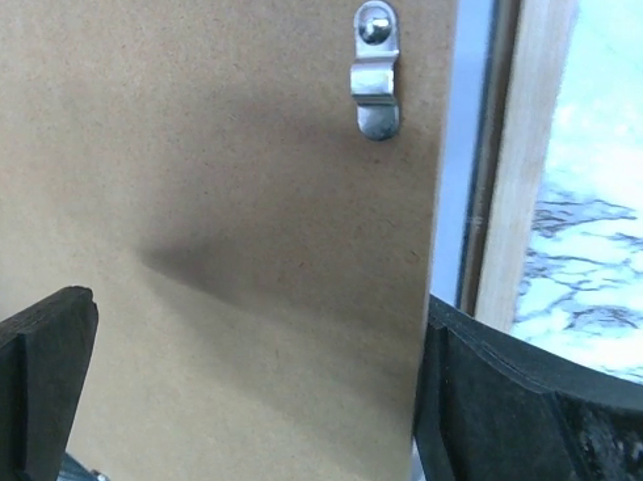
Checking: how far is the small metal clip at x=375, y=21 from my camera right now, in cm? 9.5 cm
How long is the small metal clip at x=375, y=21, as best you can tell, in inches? 1.0 in
